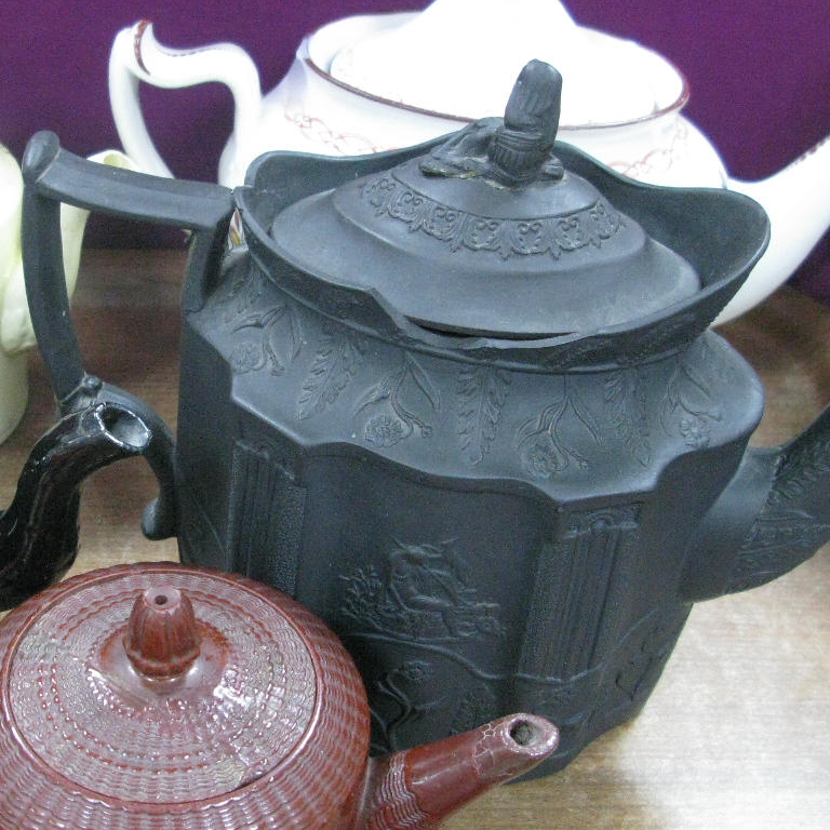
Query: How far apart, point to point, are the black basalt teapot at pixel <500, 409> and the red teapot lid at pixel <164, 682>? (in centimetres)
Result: 10.8 centimetres
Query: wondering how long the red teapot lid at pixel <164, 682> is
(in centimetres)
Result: 8.6 centimetres
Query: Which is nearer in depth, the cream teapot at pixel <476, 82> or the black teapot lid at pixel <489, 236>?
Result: the black teapot lid
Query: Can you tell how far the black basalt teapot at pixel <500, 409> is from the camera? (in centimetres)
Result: 42.9 centimetres
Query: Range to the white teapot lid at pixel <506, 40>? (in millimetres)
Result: 572 millimetres
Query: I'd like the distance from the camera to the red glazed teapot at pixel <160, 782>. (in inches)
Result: 16.1 inches
